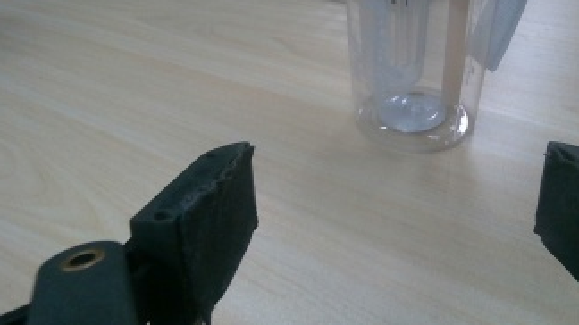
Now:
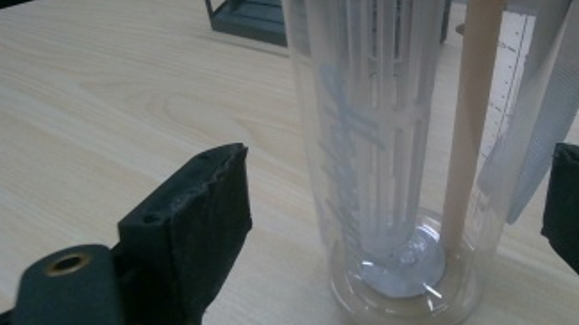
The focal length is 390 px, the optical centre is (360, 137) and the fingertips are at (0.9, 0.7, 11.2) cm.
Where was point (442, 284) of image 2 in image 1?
[442, 127]
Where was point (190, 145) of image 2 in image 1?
[237, 54]
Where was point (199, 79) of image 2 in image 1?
[236, 13]
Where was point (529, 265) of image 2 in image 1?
[507, 115]
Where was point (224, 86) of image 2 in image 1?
[258, 17]
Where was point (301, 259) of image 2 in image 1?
[336, 116]
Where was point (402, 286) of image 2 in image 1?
[413, 125]
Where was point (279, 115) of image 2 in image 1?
[308, 34]
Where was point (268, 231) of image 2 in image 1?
[310, 102]
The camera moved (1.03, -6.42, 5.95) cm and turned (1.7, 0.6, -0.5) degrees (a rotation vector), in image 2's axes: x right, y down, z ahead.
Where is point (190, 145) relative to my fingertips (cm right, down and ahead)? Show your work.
Match in image 1: (237, 54)
Lens distortion: small
Without the rotation = (237, 54) rotated by (-1.7, -0.6, 0.5) degrees = (234, 65)
Parallax in y = 65 − 145 = -80 px
Pixels from centre = 65 − 137 = -72 px
Depth = (focal length × move down − pixels from centre × move ahead) / parallax = (390 × (-6.42) − (-72) × 5.95) / (-80) = (-2503.8 − (-428.4)) / (-80) = -2075.4 / (-80) = 25.9 cm
Right of the camera = (x − centre x) × depth / focal length = (190 − 360) × 25.9 / 390 = -11.3 cm
Down from the camera = (y − centre y) × depth / focal length = (145 − 137) × 25.9 / 390 = 0.5 cm
Offset = (right, down, depth) − fingertips = (-11.3, 0.5, 25.9) − (0.9, 0.7, 11.2) = (-12.2, -0.2, 14.7) cm
If I closed now, would that point be between the fingertips? no
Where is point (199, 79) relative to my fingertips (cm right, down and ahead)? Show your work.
Match in image 1: (236, 13)
Lens distortion: small
Without the rotation = (236, 13) rotated by (-1.7, -0.6, 0.5) degrees = (234, 24)
Parallax in y = 24 − 79 = -55 px
Pixels from centre = 24 − 137 = -113 px
Depth = (focal length × move down − pixels from centre × move ahead) / parallax = (390 × (-6.42) − (-113) × 5.95) / (-55) = (-2503.8 − (-672.35)) / (-55) = -1831.45 / (-55) = 33.3 cm
Right of the camera = (x − centre x) × depth / focal length = (199 − 360) × 33.3 / 390 = -13.7 cm
Down from the camera = (y − centre y) × depth / focal length = (79 − 137) × 33.3 / 390 = -5.0 cm
Offset = (right, down, depth) − fingertips = (-13.7, -5.0, 33.3) − (0.9, 0.7, 11.2) = (-14.6, -5.7, 22.1) cm
If I closed now, would that point be between the fingertips? no
